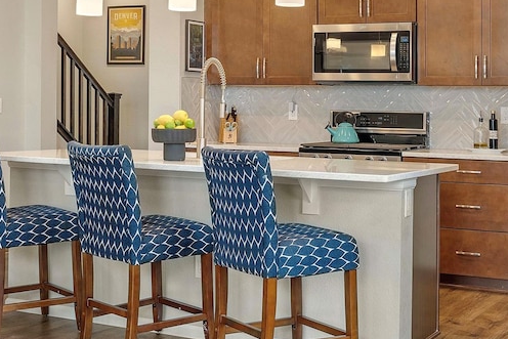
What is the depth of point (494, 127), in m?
5.559
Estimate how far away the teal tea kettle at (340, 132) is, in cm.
598.0
